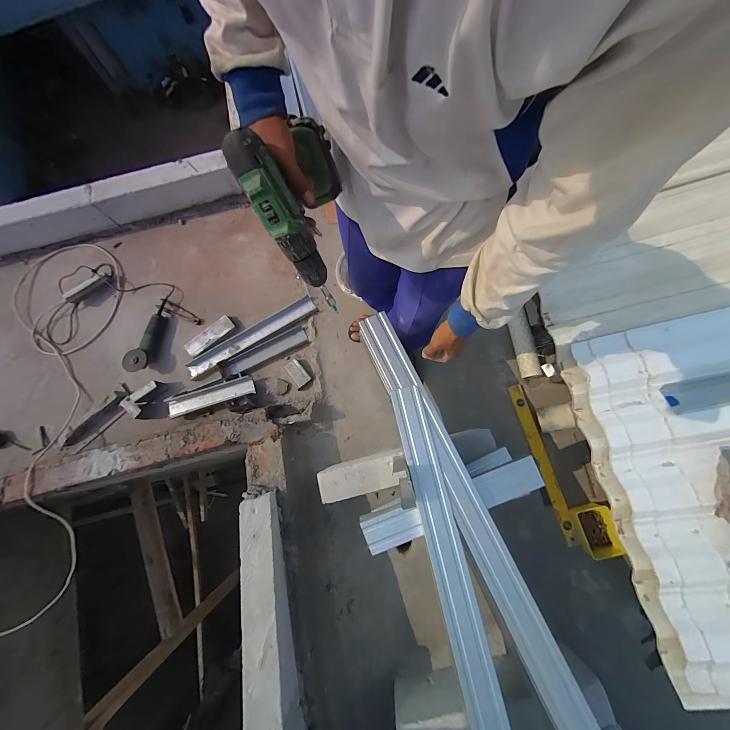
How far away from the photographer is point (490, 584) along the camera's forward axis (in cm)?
67.9

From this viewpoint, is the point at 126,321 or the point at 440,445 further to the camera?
the point at 126,321

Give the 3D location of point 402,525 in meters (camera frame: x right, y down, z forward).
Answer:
(0.088, 0.372, 0.732)

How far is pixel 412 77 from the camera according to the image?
227mm

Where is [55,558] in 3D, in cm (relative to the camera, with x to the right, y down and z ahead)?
(-124.1, 77.4, 126.5)

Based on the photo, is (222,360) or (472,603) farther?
(222,360)

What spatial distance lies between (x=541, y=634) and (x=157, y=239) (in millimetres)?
1903

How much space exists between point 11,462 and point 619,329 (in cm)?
212.7

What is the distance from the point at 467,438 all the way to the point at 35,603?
1.697 meters

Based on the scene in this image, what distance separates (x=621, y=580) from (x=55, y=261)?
2.588 m

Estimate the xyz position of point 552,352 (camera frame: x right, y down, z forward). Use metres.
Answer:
(0.700, -0.046, 1.182)

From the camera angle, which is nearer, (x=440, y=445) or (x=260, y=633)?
(x=440, y=445)

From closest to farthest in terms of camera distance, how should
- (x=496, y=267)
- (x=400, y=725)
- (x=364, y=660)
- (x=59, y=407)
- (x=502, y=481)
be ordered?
(x=496, y=267)
(x=502, y=481)
(x=400, y=725)
(x=364, y=660)
(x=59, y=407)

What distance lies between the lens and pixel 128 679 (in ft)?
5.369

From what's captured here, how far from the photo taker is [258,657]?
31.54 inches

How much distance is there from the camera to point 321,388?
127.6cm

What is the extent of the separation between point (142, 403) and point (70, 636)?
110.1cm

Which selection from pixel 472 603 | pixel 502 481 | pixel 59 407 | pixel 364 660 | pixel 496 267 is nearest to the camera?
pixel 496 267

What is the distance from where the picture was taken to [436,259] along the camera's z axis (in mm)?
555

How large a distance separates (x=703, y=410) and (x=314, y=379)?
115.8cm

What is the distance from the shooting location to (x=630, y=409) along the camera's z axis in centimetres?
85.0

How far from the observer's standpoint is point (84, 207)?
1359 mm

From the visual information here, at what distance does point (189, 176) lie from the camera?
1325 millimetres
